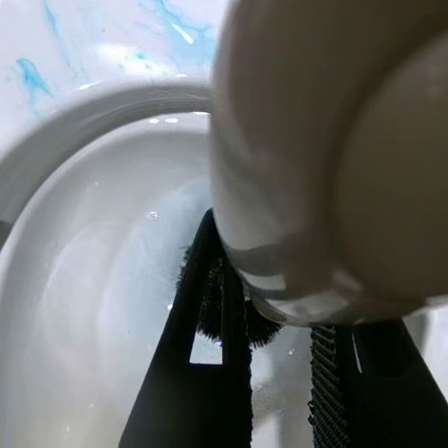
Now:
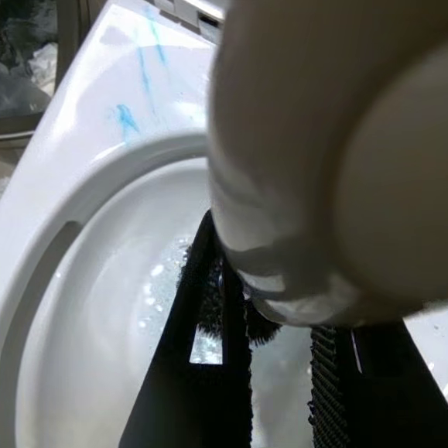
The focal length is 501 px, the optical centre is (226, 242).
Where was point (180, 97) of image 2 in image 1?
[103, 36]
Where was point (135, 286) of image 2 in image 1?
[99, 284]
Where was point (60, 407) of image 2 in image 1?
[23, 445]
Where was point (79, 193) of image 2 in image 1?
out of view
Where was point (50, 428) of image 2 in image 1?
out of view
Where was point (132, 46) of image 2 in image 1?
out of view
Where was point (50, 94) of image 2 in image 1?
out of view
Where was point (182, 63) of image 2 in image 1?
out of view
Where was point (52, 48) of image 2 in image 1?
out of view
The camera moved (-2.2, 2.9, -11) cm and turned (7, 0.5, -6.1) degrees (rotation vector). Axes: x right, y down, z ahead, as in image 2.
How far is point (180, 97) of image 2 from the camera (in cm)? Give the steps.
Same point in image 1: (103, 36)
Lens distortion: small
With the camera's turn undone = (103, 36) rotated by (-7, -0.5, 6.1) degrees = (122, 93)
Parallax in x = 122 − 180 = -58 px
Pixels from centre = 122 − 226 = -104 px
Depth = (focal length × move right − pixels from centre × move ahead) ÷ parallax = (501 × (-2.2) − (-104) × (-11)) ÷ (-58) = (-1102.2 − 1144) ÷ (-58) = -2246.2 ÷ (-58) = 38.7 cm
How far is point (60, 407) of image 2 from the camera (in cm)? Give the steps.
Same point in image 1: (23, 445)
Lens distortion: small
With the camera's turn undone = (23, 445) rotated by (-7, -0.5, 6.1) degrees = (-19, 496)
Parallax in y = 496 − 407 = 89 px
Pixels from centre = 496 − 242 = 254 px
Depth = (focal length × move down − pixels from centre × move ahead) ÷ parallax = (501 × 2.9 − 254 × (-11)) ÷ 89 = (1452.9 − (-2794)) ÷ 89 = 4246.9 ÷ 89 = 47.7 cm
